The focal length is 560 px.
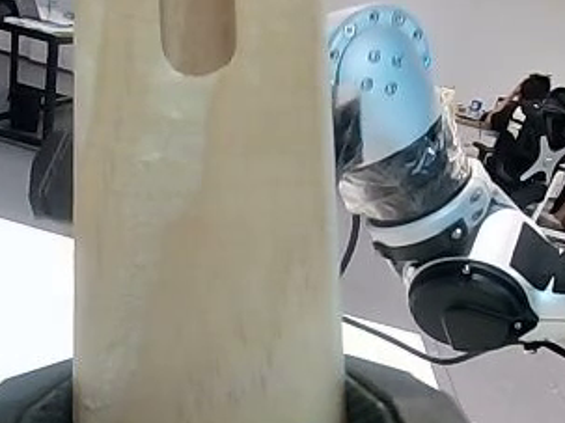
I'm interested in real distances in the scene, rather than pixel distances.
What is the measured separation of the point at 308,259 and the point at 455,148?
27.3 centimetres

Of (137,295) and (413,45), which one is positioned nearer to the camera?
(137,295)

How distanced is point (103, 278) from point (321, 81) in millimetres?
43

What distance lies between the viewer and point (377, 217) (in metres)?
0.346

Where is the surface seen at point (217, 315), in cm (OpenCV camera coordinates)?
(-0.9, 1.4, 7.7)

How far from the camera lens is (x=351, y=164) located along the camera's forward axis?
319mm

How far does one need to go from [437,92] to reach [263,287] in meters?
0.260

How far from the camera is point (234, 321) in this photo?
0.077 m

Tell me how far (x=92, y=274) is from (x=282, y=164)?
3.1 centimetres

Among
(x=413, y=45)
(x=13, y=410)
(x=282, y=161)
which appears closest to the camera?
(x=13, y=410)

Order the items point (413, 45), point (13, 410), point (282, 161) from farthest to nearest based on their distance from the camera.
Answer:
point (413, 45) > point (282, 161) > point (13, 410)

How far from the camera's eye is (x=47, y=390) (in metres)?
0.071

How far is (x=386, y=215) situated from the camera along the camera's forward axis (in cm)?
34.5

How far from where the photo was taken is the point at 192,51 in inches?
3.55

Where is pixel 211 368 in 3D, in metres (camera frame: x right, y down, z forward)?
(-0.009, 0.021, 0.075)

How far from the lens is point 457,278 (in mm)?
348

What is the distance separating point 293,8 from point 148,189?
0.112 ft

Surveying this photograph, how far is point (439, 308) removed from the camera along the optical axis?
14.01 inches

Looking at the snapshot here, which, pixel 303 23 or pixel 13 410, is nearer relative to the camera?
pixel 13 410

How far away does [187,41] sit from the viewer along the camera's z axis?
0.090 metres

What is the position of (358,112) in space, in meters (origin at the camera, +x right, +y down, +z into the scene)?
(0.036, -0.047, 0.310)

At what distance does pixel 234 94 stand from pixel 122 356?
0.041 metres
